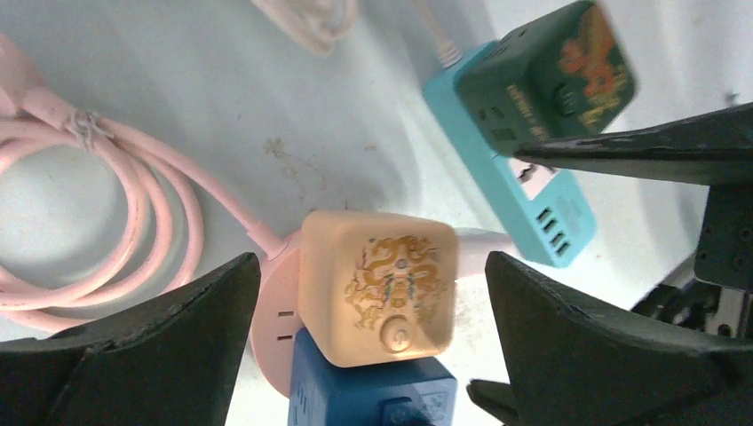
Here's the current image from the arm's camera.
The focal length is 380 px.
The straight-line distance between the gripper tips and the teal power strip at (532, 193) is 6 inches.
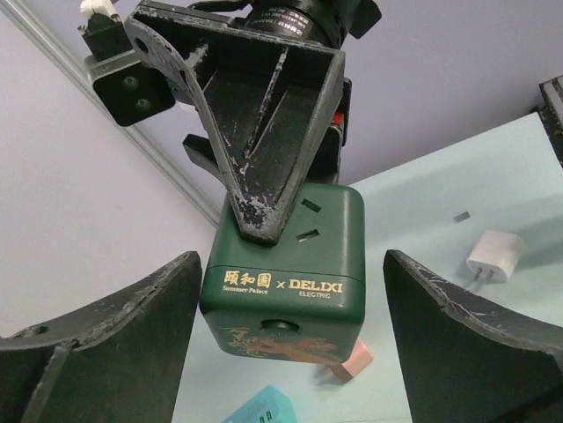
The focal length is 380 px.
The straight-line distance between the gripper tips and the dark green adapter cube at (284, 291) is 1 inch.
